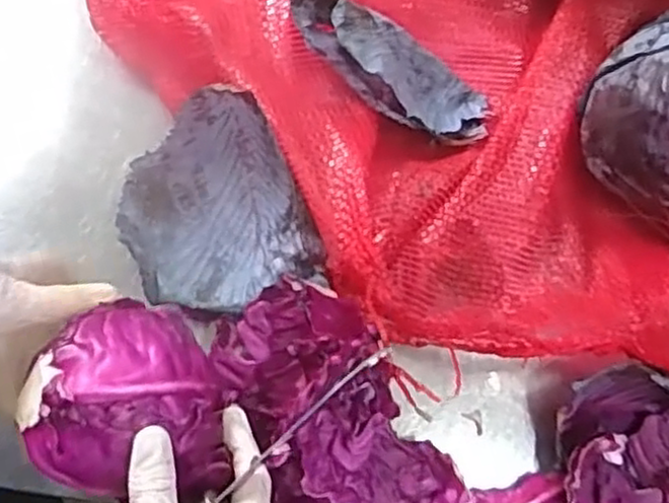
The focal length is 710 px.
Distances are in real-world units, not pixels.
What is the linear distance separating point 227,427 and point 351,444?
6.9 centimetres

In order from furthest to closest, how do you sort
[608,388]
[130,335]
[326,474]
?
[608,388] > [326,474] > [130,335]

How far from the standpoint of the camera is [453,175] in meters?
0.44

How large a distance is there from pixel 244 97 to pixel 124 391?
18.3 cm

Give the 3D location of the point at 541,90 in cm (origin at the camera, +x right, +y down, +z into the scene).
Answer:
(12.8, -10.1, 44.8)

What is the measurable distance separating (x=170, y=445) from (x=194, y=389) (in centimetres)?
3.0

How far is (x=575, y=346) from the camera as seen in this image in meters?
0.41

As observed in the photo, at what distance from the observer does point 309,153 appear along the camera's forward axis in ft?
1.40

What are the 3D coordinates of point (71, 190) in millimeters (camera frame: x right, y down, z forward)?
(-172, -40, 453)

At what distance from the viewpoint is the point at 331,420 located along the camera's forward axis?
39.3cm

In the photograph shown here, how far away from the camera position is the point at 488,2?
1.570ft

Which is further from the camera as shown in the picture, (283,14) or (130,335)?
(283,14)

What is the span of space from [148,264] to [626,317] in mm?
278

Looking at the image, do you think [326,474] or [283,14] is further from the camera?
[283,14]

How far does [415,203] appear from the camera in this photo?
44.0 centimetres

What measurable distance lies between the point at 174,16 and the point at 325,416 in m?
0.26

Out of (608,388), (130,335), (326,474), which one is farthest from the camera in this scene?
(608,388)

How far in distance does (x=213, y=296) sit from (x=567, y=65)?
0.26 meters

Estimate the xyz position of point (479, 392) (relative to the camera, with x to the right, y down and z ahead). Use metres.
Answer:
(0.087, 0.085, 0.446)

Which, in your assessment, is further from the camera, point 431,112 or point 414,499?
point 431,112

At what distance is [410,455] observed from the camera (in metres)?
0.40

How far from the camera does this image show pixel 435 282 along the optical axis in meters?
0.44

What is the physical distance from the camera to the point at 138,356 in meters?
0.34
